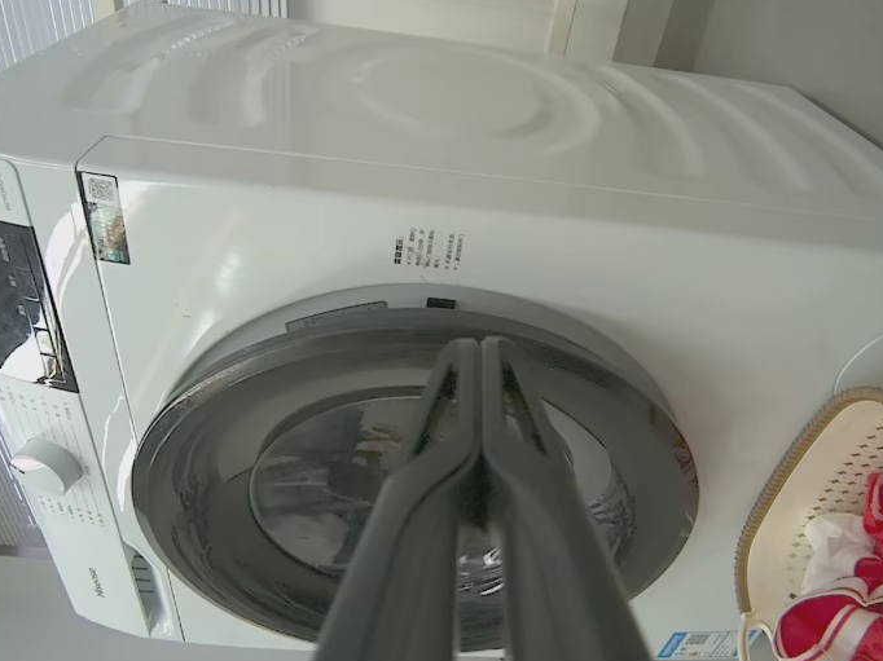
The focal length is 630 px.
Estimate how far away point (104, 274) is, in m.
0.453
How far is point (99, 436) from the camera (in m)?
0.547
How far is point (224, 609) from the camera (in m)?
0.603
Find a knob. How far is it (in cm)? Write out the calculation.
Location: (43, 465)
Edges: (23, 444), (68, 489)
Size in the image = sqrt((68 - 23)**2 + (489 - 444)**2) = 64 px
True size ~ 5.6 cm
Depth = focal length * true size / size in the image = 630 * 5.6 / 64 = 55.1 cm
